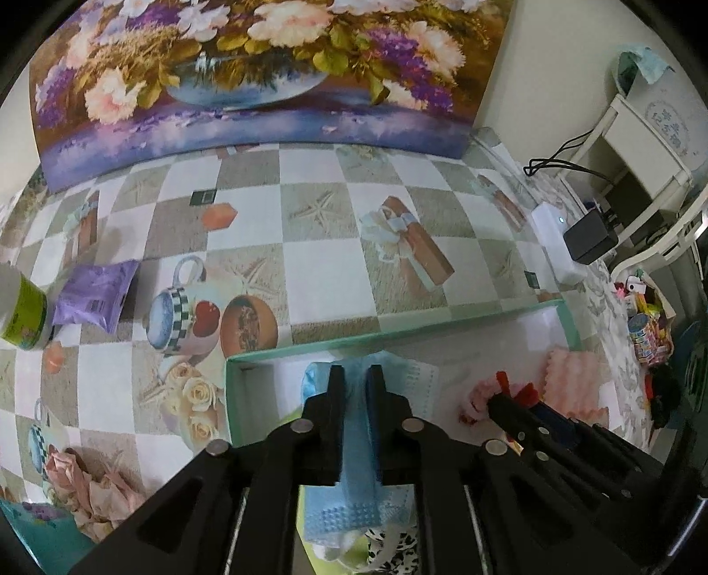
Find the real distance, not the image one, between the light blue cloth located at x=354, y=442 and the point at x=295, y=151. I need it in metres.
roughly 0.277 m
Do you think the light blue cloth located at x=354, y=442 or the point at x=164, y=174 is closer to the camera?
The light blue cloth located at x=354, y=442 is closer.
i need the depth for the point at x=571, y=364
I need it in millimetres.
Depth: 178 mm.
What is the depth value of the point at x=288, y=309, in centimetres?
Its depth is about 18.4 cm.
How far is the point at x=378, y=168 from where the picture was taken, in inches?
Estimated at 10.5 in.
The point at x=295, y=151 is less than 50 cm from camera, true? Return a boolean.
true
